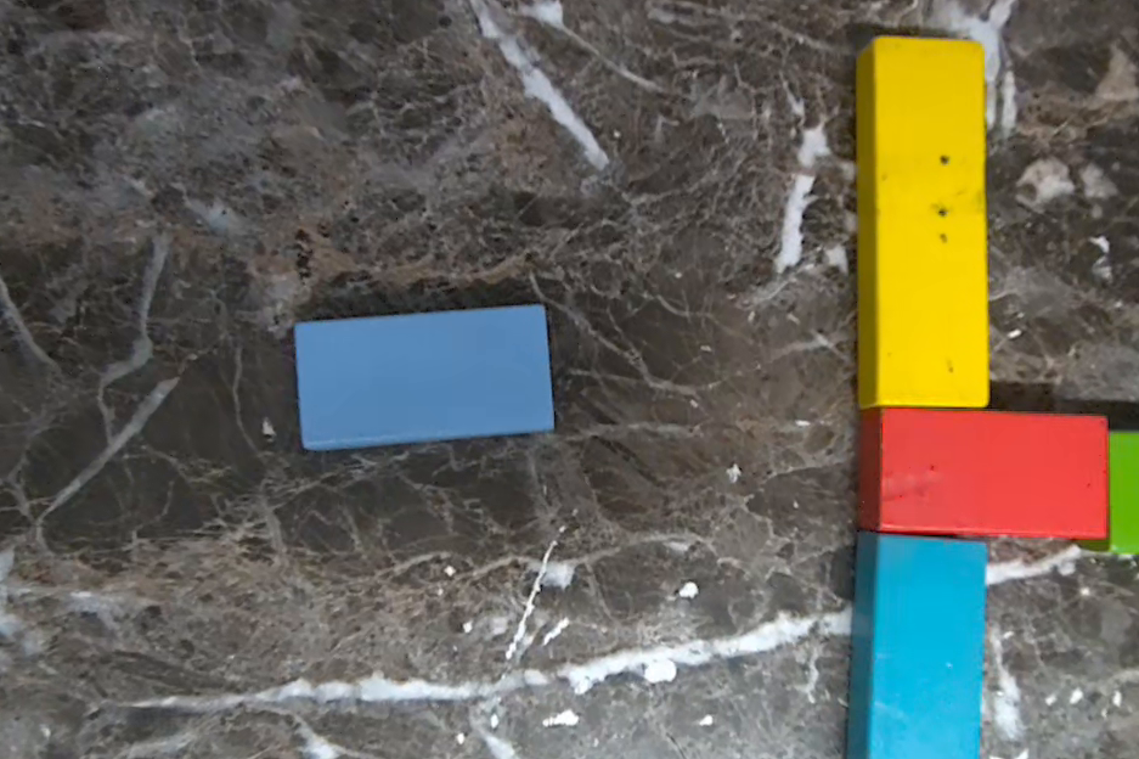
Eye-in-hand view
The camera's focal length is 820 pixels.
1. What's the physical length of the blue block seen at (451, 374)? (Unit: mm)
close to 60 millimeters
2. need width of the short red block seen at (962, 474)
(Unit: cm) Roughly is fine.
Around 3 centimeters across.
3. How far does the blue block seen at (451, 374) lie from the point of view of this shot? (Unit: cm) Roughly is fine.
Around 20 centimeters.
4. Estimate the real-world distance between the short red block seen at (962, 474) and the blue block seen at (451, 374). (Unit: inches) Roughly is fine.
Roughly 5 inches.
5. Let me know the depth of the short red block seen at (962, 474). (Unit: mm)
Roughly 206 millimeters.
